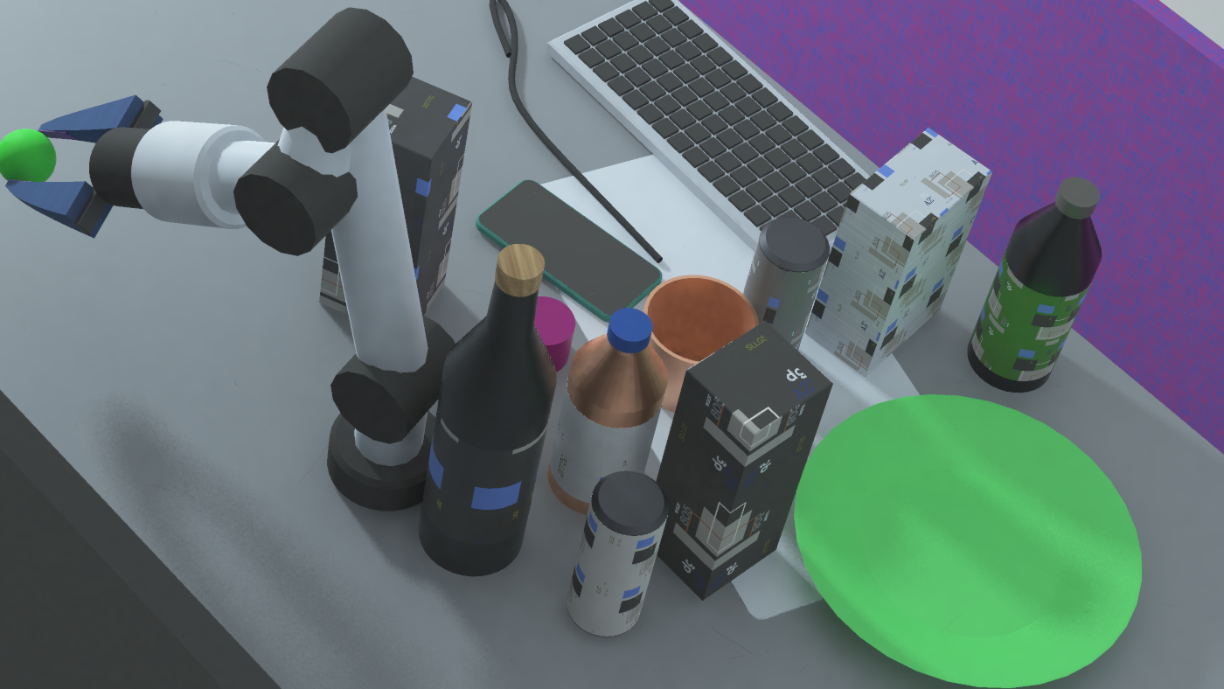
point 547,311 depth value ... 200 centimetres
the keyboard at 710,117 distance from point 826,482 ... 37 centimetres
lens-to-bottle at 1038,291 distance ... 198 centimetres
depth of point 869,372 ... 205 centimetres
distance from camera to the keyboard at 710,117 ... 218 centimetres
